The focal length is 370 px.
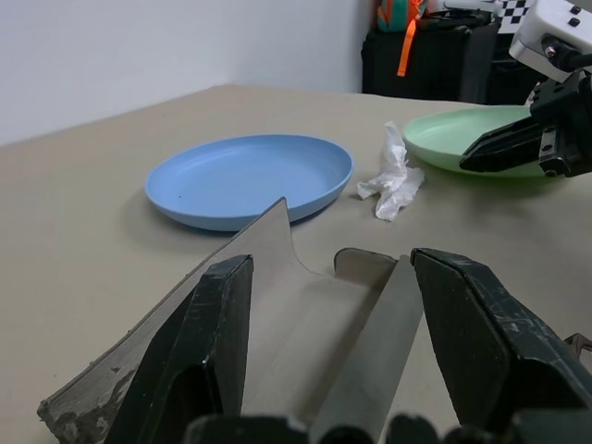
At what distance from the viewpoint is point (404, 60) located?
3.672ft

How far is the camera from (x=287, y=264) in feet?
0.750

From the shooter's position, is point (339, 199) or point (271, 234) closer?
point (271, 234)

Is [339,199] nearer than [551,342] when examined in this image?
No

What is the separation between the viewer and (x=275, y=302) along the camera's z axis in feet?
0.691

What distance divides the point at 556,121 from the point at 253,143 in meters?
0.291

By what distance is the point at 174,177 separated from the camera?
13.98 inches

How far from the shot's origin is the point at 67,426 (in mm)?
107

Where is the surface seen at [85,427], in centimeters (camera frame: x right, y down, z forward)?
(-6.6, 6.5, 11.3)

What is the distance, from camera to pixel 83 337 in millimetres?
201

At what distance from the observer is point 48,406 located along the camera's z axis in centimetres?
10.0

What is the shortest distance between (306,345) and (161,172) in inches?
9.32

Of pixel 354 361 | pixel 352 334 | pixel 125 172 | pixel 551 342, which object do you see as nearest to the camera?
pixel 551 342

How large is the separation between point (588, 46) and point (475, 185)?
143mm

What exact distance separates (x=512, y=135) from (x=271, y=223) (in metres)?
0.200

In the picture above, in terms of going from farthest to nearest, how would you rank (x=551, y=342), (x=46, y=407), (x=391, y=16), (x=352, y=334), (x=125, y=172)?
(x=391, y=16), (x=125, y=172), (x=352, y=334), (x=46, y=407), (x=551, y=342)

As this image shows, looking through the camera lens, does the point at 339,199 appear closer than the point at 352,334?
No

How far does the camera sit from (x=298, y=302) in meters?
0.208

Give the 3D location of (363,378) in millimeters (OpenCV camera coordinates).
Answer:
(25, 57, 132)

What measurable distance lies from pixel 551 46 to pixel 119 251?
315 millimetres

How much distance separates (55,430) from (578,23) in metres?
0.307

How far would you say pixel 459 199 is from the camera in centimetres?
31.1

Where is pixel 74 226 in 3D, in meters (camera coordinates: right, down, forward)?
(-0.189, 0.002, 0.309)
